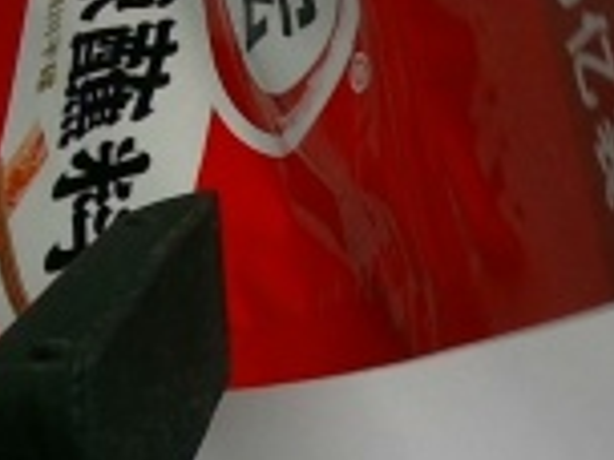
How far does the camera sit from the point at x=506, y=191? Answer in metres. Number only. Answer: 0.097
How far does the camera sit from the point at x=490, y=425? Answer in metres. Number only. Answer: 0.225
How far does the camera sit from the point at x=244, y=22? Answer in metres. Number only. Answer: 0.156
